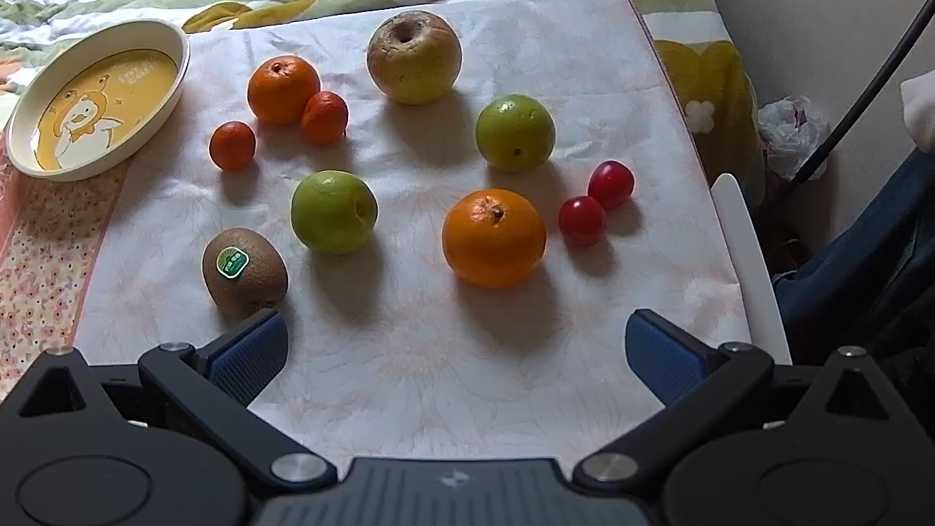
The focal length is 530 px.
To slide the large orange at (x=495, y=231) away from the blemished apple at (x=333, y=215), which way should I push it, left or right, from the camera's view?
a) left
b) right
b)

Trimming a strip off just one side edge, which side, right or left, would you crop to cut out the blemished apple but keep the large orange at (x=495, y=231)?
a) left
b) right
a)

